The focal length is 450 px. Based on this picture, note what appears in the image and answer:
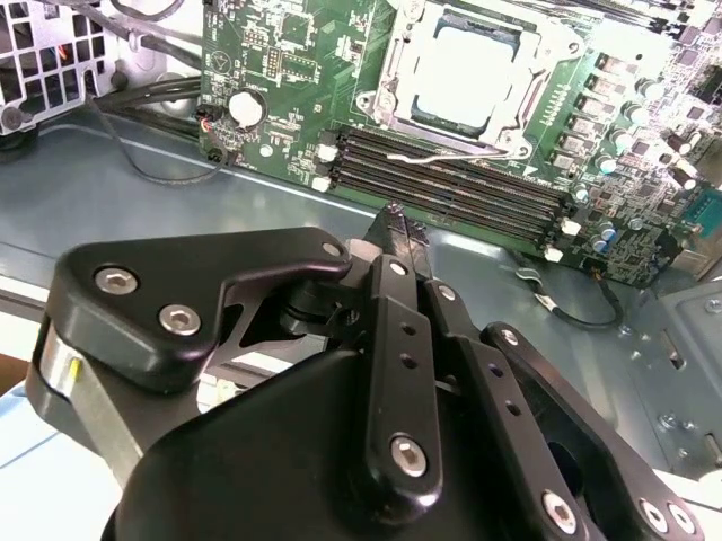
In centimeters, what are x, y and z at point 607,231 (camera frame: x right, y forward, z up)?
(14.8, 26.4, 2.2)

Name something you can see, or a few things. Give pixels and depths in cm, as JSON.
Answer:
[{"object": "thin metal lever", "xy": [420, 160], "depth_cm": 26.5}, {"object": "green motherboard", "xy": [283, 55], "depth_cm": 24.5}, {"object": "small flat square silver-topped cpu", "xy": [473, 67], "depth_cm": 22.6}]

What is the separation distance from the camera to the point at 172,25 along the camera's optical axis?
26.0 centimetres

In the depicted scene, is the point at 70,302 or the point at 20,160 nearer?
the point at 70,302

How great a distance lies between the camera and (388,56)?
233mm

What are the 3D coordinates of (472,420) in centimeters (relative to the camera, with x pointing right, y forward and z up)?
(2.1, 8.2, -2.8)

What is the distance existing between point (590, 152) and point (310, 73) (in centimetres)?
16.2

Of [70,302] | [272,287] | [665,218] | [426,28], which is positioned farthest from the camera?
[665,218]

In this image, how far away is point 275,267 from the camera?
95 mm

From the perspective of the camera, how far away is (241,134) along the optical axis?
276 millimetres

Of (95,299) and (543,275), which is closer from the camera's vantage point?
(95,299)

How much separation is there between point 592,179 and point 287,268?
0.224 meters

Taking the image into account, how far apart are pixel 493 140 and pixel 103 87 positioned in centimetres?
23.7

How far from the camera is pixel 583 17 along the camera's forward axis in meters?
0.212

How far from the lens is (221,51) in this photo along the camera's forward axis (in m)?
0.250

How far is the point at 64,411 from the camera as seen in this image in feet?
0.253

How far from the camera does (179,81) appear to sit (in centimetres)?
27.3

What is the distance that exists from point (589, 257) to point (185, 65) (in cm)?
28.1
